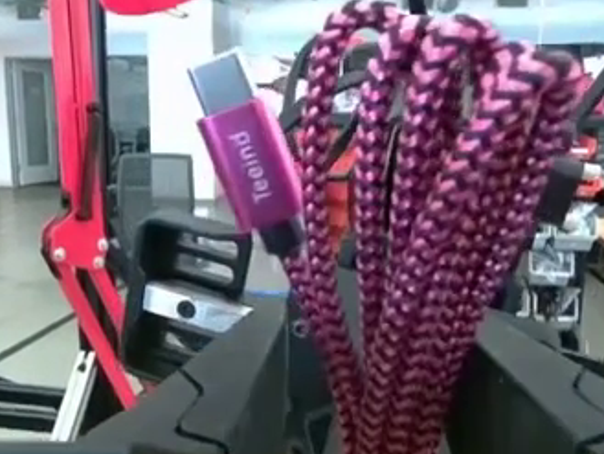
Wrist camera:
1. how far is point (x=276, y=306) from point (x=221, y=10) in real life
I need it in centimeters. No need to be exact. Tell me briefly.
The 3D distance between point (x=221, y=10) and point (x=276, y=306) comes to 539 centimeters.
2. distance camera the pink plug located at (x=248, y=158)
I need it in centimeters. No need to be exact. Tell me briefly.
The estimated depth of the pink plug located at (x=248, y=158) from the camera is 10 centimeters.
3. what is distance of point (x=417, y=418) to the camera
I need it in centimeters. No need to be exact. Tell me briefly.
The distance from the camera to point (x=417, y=418) is 9 centimeters.
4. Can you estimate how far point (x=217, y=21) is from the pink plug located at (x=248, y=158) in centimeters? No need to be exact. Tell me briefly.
Point (x=217, y=21) lies at a distance from the pink plug located at (x=248, y=158) of about 536 centimeters.
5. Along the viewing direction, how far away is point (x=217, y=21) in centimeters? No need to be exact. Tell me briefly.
Point (x=217, y=21) is at a depth of 510 centimeters.
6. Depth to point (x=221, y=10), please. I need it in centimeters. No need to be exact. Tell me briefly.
Relative to the camera, point (x=221, y=10) sits at a depth of 509 centimeters.
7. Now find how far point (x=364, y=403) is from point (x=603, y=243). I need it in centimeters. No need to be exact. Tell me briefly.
Between point (x=603, y=243) and point (x=364, y=403), the distance is 230 centimeters.
